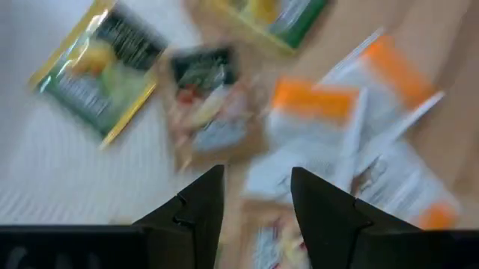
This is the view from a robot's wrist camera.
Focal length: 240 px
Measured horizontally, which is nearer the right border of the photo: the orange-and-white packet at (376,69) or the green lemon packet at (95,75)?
the orange-and-white packet
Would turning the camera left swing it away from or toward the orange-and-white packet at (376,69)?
away from
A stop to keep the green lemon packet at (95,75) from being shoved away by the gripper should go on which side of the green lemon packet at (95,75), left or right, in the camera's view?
left
